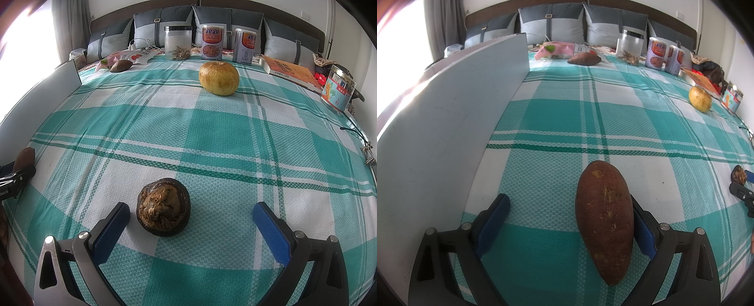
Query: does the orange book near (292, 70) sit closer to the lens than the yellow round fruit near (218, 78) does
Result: no
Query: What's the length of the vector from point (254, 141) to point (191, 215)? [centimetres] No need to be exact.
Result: 11
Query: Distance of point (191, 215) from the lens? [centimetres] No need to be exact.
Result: 11
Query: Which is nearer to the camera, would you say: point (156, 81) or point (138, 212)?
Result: point (138, 212)
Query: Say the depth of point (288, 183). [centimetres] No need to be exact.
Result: 12
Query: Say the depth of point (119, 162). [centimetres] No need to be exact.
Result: 14
